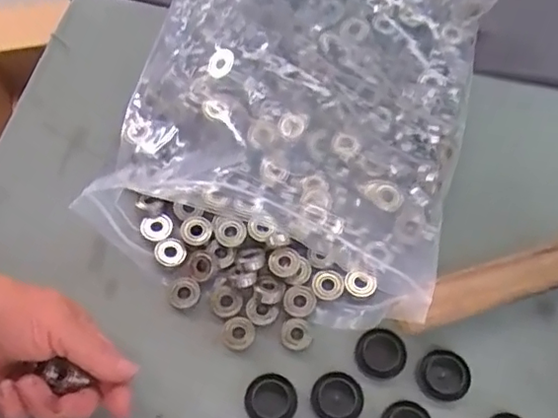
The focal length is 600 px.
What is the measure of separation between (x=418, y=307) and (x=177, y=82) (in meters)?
0.216

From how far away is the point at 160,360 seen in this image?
38.3 cm

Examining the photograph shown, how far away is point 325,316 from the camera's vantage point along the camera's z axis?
39.5cm

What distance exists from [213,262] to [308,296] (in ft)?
0.223

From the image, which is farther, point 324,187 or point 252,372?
point 324,187

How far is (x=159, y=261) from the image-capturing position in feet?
1.323

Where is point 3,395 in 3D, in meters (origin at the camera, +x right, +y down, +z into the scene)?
(-0.152, 0.103, 0.323)

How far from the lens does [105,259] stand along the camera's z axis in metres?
0.400

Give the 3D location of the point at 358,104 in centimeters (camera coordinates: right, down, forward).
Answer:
(5.3, -6.9, 39.8)

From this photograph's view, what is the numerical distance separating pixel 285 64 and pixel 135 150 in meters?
0.119

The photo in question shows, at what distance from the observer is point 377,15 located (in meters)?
0.450

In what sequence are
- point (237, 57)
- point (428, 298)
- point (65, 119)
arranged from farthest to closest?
point (65, 119) → point (237, 57) → point (428, 298)

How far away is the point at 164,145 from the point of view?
1.302 feet

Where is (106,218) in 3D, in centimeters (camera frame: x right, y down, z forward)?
(-11.3, 0.6, 38.9)

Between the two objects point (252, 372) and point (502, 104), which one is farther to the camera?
point (502, 104)

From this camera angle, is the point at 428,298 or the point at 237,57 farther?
the point at 237,57

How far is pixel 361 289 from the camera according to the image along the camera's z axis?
0.392m

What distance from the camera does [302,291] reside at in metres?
0.393

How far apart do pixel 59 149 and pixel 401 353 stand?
29.0 centimetres

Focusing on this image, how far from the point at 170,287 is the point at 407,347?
16.1cm

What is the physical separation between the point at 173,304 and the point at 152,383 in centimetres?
5.2

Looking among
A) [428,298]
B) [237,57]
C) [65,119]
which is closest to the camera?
[428,298]

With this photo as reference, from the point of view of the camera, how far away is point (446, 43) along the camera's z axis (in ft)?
1.498
